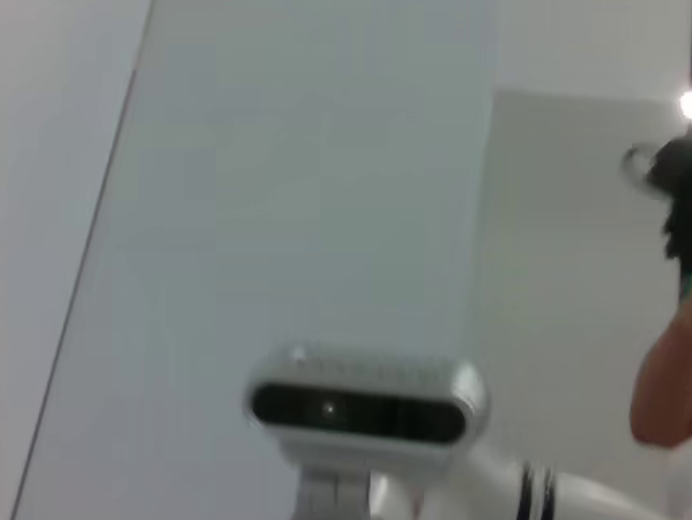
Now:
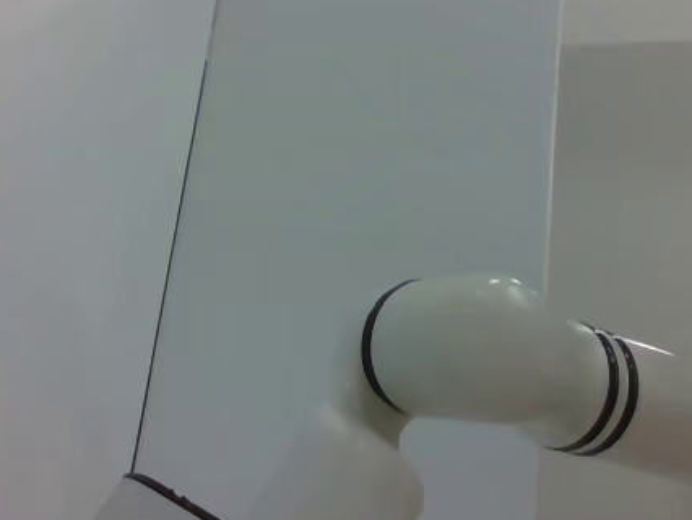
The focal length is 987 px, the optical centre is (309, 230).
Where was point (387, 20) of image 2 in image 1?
[322, 55]
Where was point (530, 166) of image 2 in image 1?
[454, 218]
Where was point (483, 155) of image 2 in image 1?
[408, 202]
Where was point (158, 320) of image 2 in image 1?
[57, 347]
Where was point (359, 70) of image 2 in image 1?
[290, 103]
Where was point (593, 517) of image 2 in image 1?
out of view
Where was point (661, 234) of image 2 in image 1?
[558, 285]
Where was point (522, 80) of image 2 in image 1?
[452, 130]
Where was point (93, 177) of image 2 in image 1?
[4, 193]
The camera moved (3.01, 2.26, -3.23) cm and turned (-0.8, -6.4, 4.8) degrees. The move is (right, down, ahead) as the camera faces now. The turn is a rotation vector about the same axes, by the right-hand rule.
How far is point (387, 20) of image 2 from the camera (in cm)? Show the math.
Same point in image 1: (322, 55)
Lens distortion: small
With the camera's turn undone = (322, 55) rotated by (0.8, 6.4, -4.8) degrees = (417, 34)
Disparity in x = 417 − 387 = 30 px
Pixels from centre = 417 − 309 = 108 px
Depth = (focal length × move right − pixels from centre × move ahead) ÷ disparity = (987 × 3.01 − 108 × (-3.23)) ÷ 30 = (2970.87 − (-348.84)) ÷ 30 = 3319.71 ÷ 30 = 110.7 cm
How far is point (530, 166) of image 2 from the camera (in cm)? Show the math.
Same point in image 1: (454, 218)
Lens distortion: small
With the camera's turn undone = (454, 218) rotated by (0.8, 6.4, -4.8) degrees = (567, 187)
Disparity in x = 567 − 530 = 37 px
Pixels from centre = 567 − 309 = 258 px
Depth = (focal length × move right − pixels from centre × move ahead) ÷ disparity = (987 × 3.01 − 258 × (-3.23)) ÷ 37 = (2970.87 − (-833.34)) ÷ 37 = 3804.21 ÷ 37 = 102.8 cm
